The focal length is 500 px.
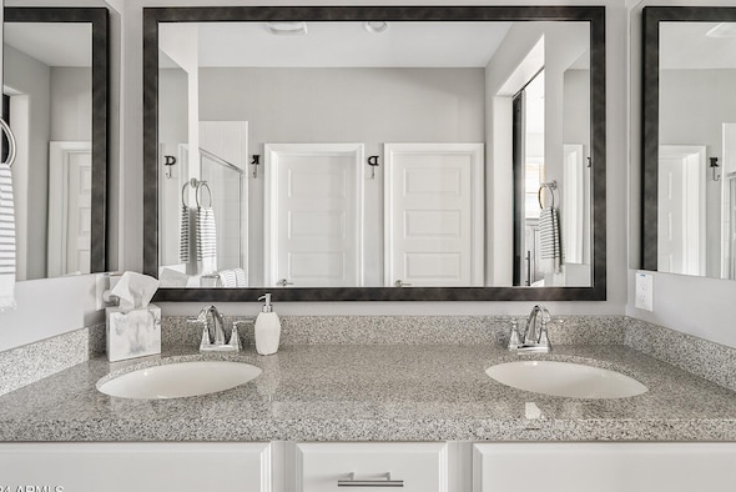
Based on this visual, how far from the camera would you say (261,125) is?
1771mm

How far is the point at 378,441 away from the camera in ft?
3.52

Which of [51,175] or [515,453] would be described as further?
[51,175]

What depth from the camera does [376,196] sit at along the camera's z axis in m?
1.76

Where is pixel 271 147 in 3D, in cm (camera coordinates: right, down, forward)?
(-34, -35, 177)

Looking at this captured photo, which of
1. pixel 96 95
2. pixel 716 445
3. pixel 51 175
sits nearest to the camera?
pixel 716 445

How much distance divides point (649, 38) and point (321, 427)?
161cm

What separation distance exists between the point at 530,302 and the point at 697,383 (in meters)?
0.58

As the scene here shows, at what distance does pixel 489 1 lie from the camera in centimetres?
178

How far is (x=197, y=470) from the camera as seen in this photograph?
42.0 inches

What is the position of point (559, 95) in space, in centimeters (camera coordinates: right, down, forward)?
(68, -53, 177)

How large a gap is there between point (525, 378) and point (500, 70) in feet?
3.44

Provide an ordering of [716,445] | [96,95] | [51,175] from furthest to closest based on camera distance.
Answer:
[96,95], [51,175], [716,445]

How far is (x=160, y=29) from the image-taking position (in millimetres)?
1795

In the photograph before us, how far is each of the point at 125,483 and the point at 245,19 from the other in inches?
58.7

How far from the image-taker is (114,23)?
1.76m

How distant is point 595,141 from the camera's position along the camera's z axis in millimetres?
1759

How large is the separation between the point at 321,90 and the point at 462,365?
1.05 meters

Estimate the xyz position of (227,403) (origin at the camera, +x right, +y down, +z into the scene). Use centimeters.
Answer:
(-32, 36, 114)

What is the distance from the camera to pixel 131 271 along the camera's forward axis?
69.2 inches

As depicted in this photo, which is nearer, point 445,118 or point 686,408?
point 686,408

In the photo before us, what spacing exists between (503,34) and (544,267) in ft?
2.75

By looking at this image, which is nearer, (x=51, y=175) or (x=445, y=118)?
(x=51, y=175)
